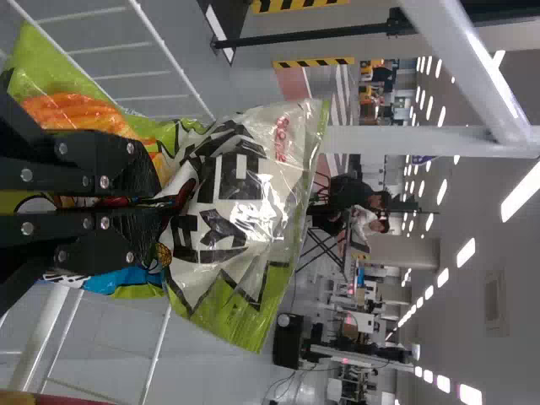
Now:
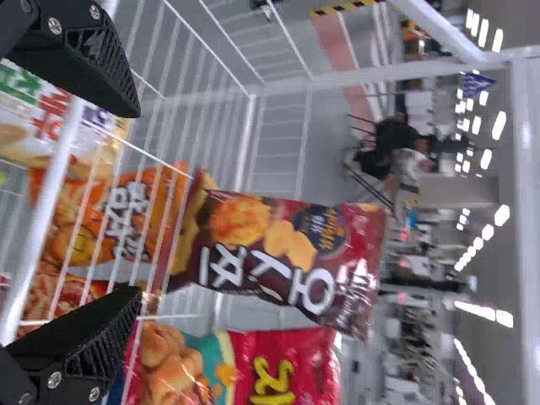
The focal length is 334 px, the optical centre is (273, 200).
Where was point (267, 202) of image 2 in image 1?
out of view
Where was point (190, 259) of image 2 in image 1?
out of view
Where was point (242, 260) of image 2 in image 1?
out of view
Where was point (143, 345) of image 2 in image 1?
out of view
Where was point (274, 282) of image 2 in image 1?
out of view
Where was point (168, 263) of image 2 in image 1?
out of view
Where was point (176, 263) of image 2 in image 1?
out of view
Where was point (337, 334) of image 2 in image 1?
out of view
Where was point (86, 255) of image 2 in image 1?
out of view
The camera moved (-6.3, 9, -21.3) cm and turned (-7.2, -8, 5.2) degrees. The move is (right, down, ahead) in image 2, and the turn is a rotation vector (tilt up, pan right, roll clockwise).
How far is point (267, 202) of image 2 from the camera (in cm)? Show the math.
In image 1: out of view, so can't triangulate
Depth by eye ≈ 38.5 cm
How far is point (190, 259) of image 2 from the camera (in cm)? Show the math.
In image 1: out of view, so can't triangulate
Depth by eye ≈ 36.5 cm
